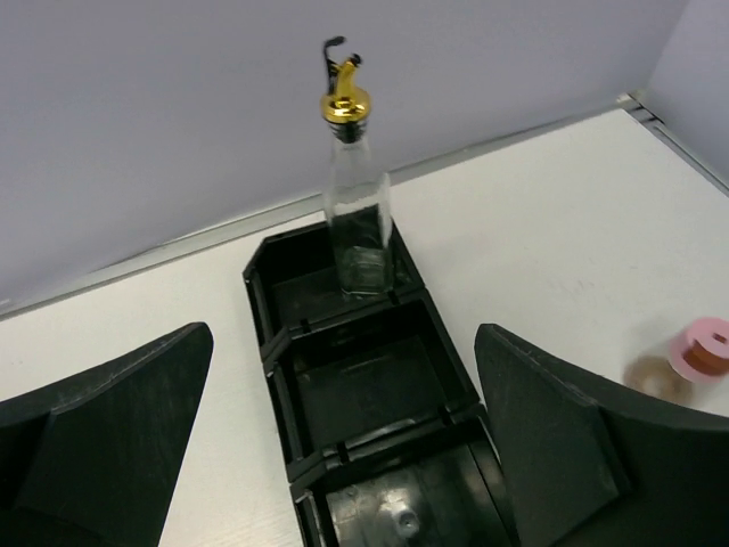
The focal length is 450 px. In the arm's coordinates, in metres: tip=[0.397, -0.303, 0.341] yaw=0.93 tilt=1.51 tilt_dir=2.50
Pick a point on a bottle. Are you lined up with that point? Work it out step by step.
Bottle: at (358, 190)
Where the gripper would land if lowered vertically: (372, 499)
Offset right in the picture ≈ -0.003 m
Offset up in the picture ≈ 0.195 m
Picture right, in the arm's axes = (cos(yaw), sin(yaw)) = (cos(0.93), sin(0.93)) = (0.598, 0.802)
Picture up, in the arm's axes = (-sin(yaw), cos(yaw)) = (-0.802, 0.598)
Move = offset right × picture right + offset up × picture up = -0.003 × (0.598, 0.802) + 0.195 × (-0.802, 0.598) = (-0.158, 0.114) m
Goal = tip + move = (0.397, -0.303) + (-0.158, 0.114) = (0.239, -0.189) m
Distance to move = √((-0.158)² + 0.114²) = 0.195 m
Lined up (within 0.02 m)? 0.195 ≥ 0.02, so no
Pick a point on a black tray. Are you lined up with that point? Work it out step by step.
Black tray: at (294, 293)
Where the gripper would land if lowered vertically: (372, 499)
Offset right in the picture ≈ -0.087 m
Offset up in the picture ≈ 0.217 m
Picture right, in the arm's axes = (cos(yaw), sin(yaw)) = (cos(0.93), sin(0.93)) = (0.598, 0.802)
Picture up, in the arm's axes = (-sin(yaw), cos(yaw)) = (-0.802, 0.598)
Move = offset right × picture right + offset up × picture up = -0.087 × (0.598, 0.802) + 0.217 × (-0.802, 0.598) = (-0.226, 0.060) m
Goal = tip + move = (0.397, -0.303) + (-0.226, 0.060) = (0.171, -0.243) m
Distance to move = √((-0.226)² + 0.060²) = 0.234 m
Lined up (within 0.02 m)? 0.234 ≥ 0.02, so no
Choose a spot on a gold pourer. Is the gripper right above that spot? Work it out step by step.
Gold pourer: at (345, 101)
Where the gripper would land if lowered vertically: (372, 499)
Offset right in the picture ≈ -0.007 m
Offset up in the picture ≈ 0.200 m
Picture right, in the arm's axes = (cos(yaw), sin(yaw)) = (cos(0.93), sin(0.93)) = (0.598, 0.802)
Picture up, in the arm's axes = (-sin(yaw), cos(yaw)) = (-0.802, 0.598)
Move = offset right × picture right + offset up × picture up = -0.007 × (0.598, 0.802) + 0.200 × (-0.802, 0.598) = (-0.165, 0.114) m
Goal = tip + move = (0.397, -0.303) + (-0.165, 0.114) = (0.232, -0.189) m
Distance to move = √((-0.165)² + 0.114²) = 0.201 m
Lined up (within 0.02 m)? 0.201 ≥ 0.02, so no
